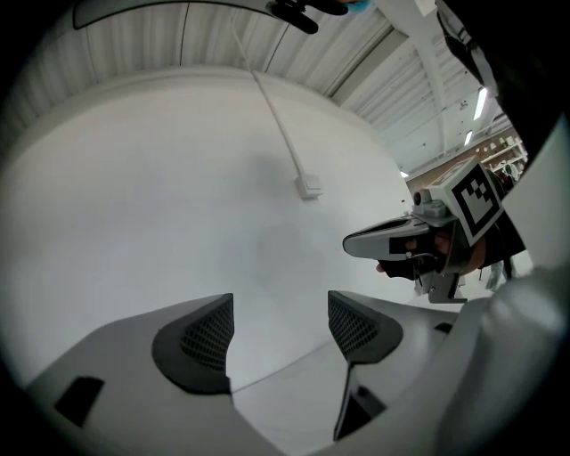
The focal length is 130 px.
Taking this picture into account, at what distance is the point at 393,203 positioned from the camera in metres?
0.95

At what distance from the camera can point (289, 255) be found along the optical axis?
0.43 metres

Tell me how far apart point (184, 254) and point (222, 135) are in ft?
1.48

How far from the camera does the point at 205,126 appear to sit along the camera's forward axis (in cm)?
42.1

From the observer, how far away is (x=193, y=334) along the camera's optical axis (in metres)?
0.04

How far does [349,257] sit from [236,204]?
0.50 m

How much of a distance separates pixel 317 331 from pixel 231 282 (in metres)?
0.35

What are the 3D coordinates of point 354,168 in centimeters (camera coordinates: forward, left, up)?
(77.6, -46.2, 38.2)

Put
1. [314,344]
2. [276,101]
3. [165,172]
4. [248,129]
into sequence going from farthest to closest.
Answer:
[276,101] > [248,129] > [314,344] > [165,172]

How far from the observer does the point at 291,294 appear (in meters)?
0.40

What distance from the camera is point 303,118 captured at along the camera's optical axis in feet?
2.34

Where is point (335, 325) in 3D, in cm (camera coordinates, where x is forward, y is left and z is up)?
(7.6, -3.5, -6.6)

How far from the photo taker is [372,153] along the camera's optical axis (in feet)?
3.54

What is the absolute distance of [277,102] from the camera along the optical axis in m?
0.66

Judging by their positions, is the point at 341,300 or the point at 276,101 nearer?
the point at 341,300

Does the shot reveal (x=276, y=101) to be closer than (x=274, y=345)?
No

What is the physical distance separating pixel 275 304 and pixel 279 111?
3.064 feet
